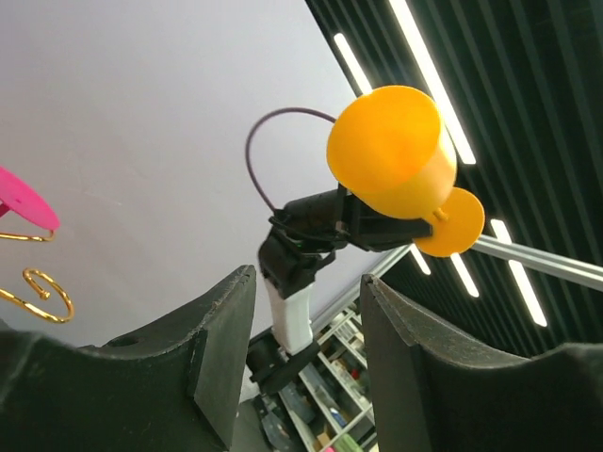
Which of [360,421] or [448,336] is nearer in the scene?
[448,336]

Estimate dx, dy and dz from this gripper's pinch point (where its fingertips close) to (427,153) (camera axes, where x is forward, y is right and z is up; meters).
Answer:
(0.099, 0.082, 0.070)

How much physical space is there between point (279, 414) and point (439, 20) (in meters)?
4.132

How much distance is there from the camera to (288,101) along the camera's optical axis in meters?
0.861

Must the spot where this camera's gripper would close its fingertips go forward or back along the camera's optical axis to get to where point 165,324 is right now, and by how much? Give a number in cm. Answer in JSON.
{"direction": "back", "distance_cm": 6.3}

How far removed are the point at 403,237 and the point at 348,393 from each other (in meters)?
4.644

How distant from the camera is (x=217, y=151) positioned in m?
0.822

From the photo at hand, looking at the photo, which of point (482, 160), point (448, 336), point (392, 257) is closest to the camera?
point (448, 336)

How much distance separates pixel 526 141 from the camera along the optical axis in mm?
2073

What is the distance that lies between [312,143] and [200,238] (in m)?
0.353

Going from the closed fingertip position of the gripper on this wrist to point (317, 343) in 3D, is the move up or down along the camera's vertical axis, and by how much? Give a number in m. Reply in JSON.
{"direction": "down", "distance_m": 0.189}

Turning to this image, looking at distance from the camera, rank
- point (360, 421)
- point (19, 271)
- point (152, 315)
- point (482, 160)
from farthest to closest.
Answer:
point (360, 421)
point (482, 160)
point (152, 315)
point (19, 271)

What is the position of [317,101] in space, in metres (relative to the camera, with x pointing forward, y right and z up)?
(0.889, 0.026, 0.310)

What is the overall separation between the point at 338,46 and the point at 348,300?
251.3cm

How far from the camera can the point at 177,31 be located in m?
0.743

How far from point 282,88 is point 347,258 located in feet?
1.536

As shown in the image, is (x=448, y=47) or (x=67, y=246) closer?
(x=67, y=246)

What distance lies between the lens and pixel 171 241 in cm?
82.4

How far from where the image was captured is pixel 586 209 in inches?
78.26

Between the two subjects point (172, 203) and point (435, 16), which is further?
point (435, 16)

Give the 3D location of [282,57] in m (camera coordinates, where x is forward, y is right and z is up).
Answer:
(0.834, -0.057, 0.391)

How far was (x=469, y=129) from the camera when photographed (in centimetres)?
237.8

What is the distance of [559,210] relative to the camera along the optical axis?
2.156 meters

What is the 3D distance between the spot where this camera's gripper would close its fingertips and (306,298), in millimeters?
433

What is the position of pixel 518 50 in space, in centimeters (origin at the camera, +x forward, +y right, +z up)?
(177.8, 103.4, 87.7)

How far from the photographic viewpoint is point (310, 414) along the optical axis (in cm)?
435.6

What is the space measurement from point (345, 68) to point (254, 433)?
357.8 cm
